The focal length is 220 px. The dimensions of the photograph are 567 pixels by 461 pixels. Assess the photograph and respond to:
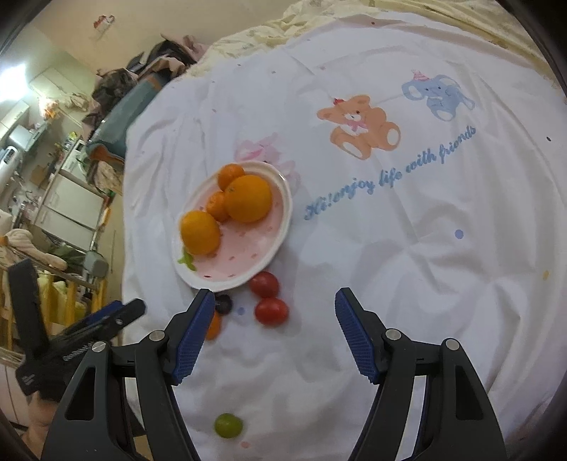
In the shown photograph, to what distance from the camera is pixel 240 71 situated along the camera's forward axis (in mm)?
486

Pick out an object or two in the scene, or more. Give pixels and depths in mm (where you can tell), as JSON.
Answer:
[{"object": "pink plate", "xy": [254, 248], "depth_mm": 280}, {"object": "white cloth", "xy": [407, 248], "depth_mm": 193}, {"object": "green fruit", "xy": [228, 425]}]

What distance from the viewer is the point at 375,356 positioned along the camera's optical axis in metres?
0.066

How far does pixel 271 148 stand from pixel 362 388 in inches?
13.35

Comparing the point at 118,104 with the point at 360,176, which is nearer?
the point at 360,176

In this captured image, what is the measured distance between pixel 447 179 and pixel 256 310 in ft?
0.860

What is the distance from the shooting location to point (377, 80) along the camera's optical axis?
0.912ft

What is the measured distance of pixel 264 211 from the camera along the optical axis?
274 mm

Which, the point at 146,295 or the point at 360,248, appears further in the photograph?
the point at 146,295

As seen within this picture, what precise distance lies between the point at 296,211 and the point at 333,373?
186 mm

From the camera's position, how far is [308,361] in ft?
0.614

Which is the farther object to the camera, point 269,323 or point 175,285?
point 175,285

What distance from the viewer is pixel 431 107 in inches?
8.44

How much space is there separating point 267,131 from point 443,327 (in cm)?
37.4

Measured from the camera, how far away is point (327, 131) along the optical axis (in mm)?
282

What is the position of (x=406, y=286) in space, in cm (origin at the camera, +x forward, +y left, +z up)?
(17.7, -12.5, -4.8)

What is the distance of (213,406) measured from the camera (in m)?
0.196

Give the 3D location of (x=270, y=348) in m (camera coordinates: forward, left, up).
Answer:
(0.214, 0.005, -0.121)
